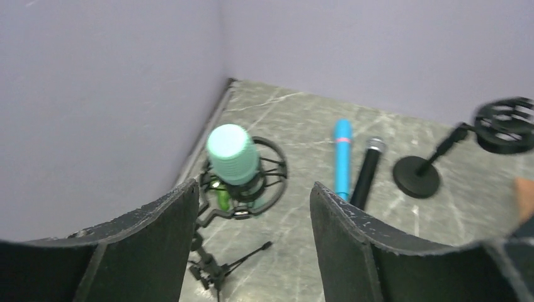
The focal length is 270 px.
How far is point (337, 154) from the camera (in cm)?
63.5
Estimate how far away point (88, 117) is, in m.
0.361
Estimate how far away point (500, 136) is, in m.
0.437
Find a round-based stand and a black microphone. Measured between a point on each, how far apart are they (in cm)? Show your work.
Round-based stand: at (419, 187), depth: about 60.4 cm
Black microphone: at (375, 144), depth: about 63.5 cm
Gap across the image: about 13.0 cm
Depth gap = 63.5 - 60.4 = 3.1 cm
Distance = sqrt(gap across the image^2 + depth gap^2) = sqrt(13.0^2 + 3.1^2) = 13.4 cm
